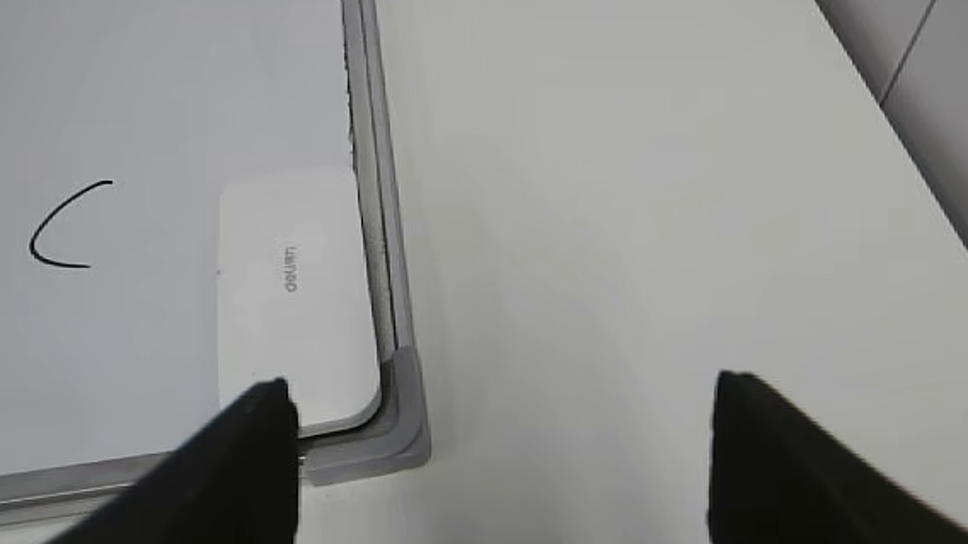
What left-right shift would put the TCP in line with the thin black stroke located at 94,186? left by 19.5 centimeters
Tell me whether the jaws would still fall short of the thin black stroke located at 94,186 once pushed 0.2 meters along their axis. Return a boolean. true
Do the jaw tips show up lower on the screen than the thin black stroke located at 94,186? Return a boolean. true
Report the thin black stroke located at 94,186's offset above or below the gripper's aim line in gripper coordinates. down by 6.6 centimeters
